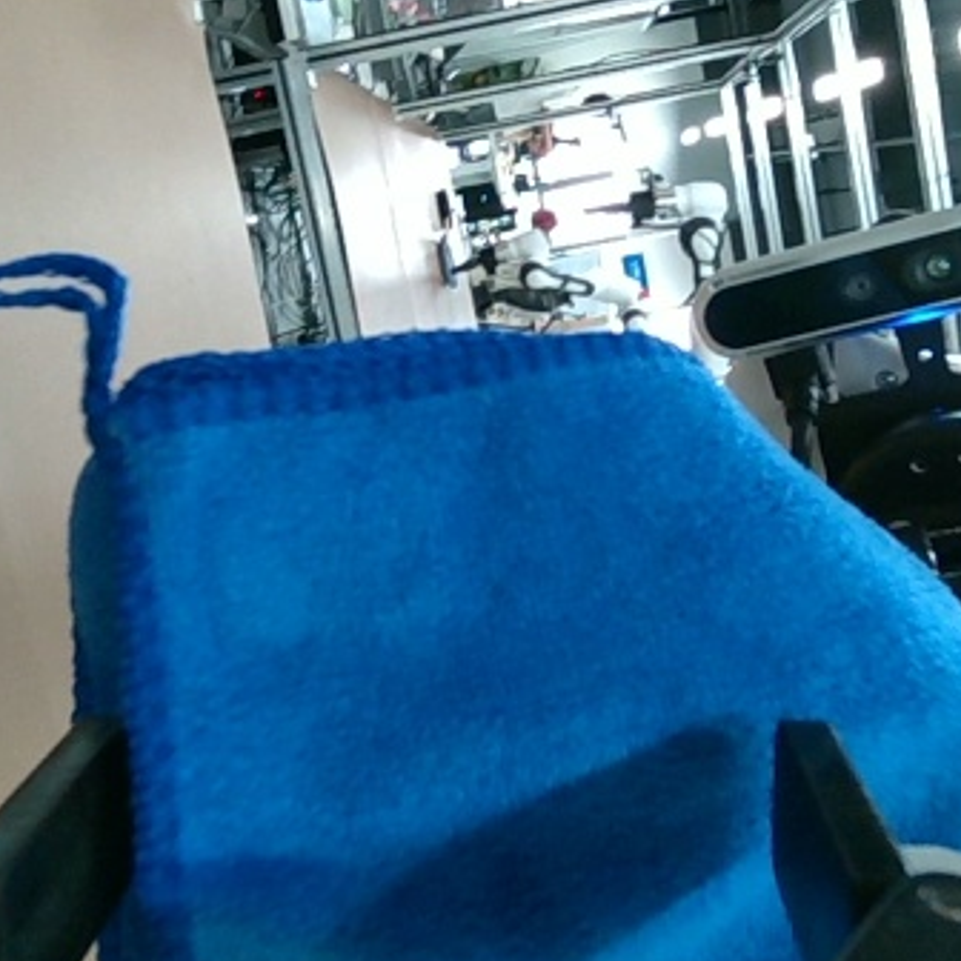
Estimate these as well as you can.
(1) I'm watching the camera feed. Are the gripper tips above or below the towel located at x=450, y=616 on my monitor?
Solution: below
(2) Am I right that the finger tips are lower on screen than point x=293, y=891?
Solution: no
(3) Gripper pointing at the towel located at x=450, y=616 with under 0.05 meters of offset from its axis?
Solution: yes
